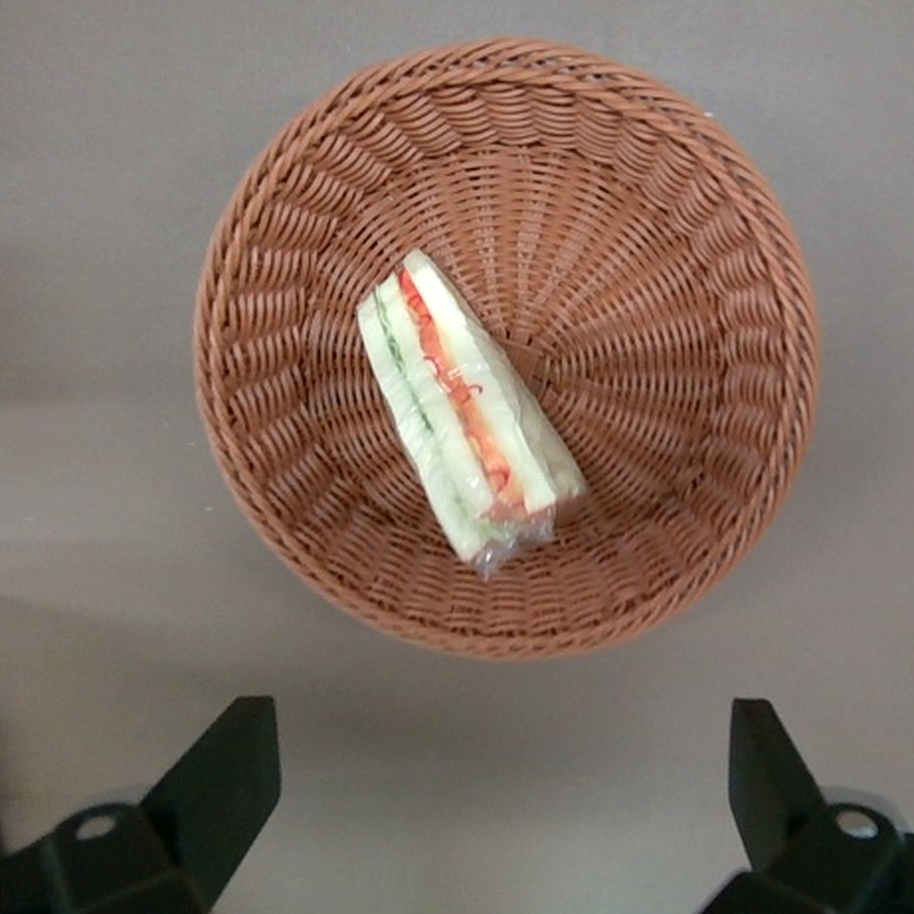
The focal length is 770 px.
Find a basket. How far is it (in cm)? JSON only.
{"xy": [721, 374], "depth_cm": 40.3}
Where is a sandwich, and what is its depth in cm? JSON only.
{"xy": [467, 424], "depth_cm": 31.9}
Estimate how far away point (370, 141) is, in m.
0.343
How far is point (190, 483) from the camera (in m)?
0.433
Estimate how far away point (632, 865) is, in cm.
52.1
